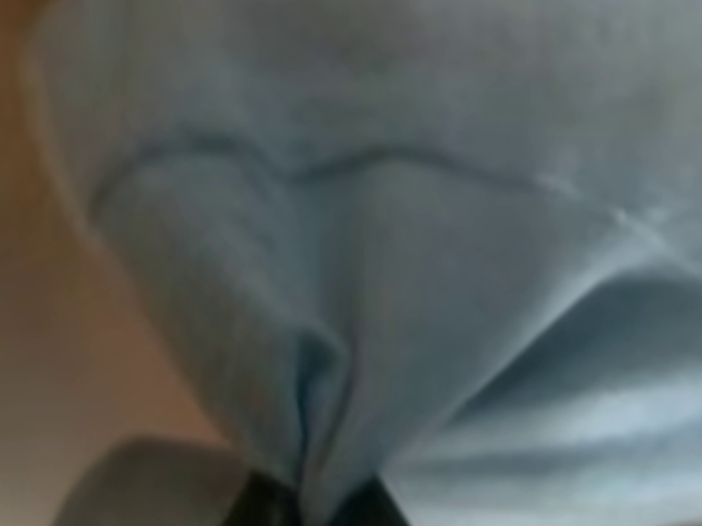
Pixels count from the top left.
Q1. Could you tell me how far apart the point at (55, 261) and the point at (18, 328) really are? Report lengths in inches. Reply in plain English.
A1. In the real scene, the point at (55, 261) and the point at (18, 328) are separated by 1.4 in, point to point.

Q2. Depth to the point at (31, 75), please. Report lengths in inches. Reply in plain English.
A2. Along the camera's viewing axis, the point at (31, 75) is 14.7 in out.

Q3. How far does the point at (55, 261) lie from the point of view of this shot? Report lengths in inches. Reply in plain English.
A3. Looking through the camera, the point at (55, 261) is about 15.4 in away.

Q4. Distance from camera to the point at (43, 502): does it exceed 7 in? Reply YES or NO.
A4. YES

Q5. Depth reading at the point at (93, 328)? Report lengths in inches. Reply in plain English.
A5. Seen from the camera, the point at (93, 328) lies at a depth of 15.9 in.

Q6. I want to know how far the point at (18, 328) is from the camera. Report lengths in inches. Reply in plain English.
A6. The point at (18, 328) lies at roughly 15.2 in from the camera.

